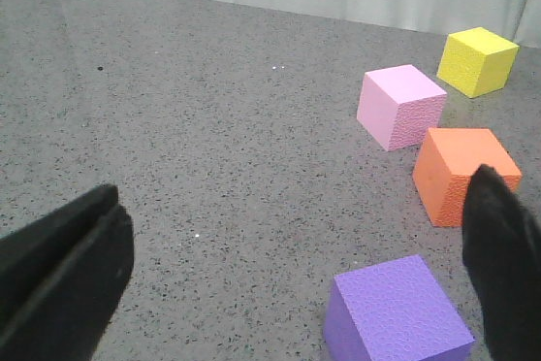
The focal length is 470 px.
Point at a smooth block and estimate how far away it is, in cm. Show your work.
Position in the image: (393, 323)
Endpoints: (327, 314), (458, 314)
Span in the image = 458 - 327 = 131 px
Real span ≈ 7.8 cm
Depth = focal length · real span / span in the image = 470 · 7.8 / 131 = 28.0 cm
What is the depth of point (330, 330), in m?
0.30
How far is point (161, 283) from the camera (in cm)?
33.5
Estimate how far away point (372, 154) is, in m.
0.48
